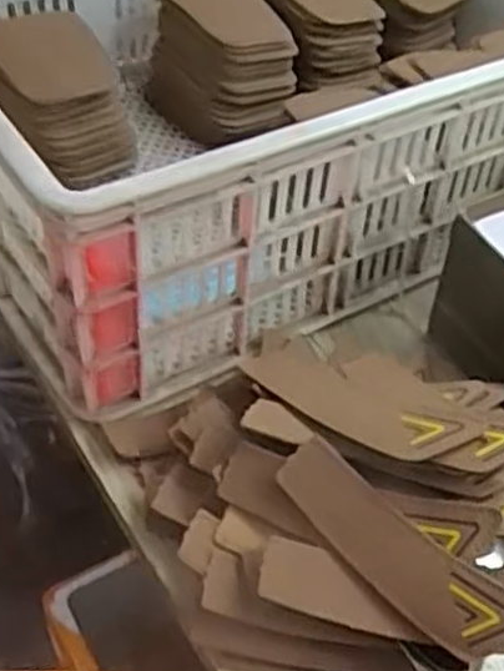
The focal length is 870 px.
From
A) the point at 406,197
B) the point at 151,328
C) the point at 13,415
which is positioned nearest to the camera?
the point at 151,328

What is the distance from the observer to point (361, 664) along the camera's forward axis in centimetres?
46.5

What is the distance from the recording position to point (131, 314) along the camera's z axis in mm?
545

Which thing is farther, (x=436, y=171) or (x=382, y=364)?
(x=436, y=171)

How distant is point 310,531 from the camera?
1.574 ft

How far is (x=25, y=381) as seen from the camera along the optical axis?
1023 mm

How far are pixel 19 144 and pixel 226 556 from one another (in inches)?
10.05

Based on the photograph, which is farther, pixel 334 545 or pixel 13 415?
pixel 13 415

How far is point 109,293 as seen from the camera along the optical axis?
20.70 inches

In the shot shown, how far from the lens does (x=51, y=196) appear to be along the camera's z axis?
46.4 cm

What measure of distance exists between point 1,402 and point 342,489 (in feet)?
2.11

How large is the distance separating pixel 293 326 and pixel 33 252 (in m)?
0.21

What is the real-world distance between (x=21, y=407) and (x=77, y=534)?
6.28 inches

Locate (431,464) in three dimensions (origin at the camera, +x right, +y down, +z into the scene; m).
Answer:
(0.098, 0.070, 0.470)

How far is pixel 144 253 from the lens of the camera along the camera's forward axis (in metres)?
0.52

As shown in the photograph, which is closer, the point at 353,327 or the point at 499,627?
the point at 499,627

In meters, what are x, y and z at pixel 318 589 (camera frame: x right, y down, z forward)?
(0.035, 0.133, 0.457)

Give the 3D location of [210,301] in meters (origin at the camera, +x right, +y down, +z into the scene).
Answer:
(-0.027, -0.023, 0.589)

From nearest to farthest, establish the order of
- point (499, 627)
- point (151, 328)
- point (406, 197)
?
point (499, 627)
point (151, 328)
point (406, 197)

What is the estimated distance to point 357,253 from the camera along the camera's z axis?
0.65m

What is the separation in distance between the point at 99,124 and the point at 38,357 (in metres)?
0.24

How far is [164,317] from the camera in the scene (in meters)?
0.57

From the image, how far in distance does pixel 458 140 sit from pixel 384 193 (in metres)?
0.07
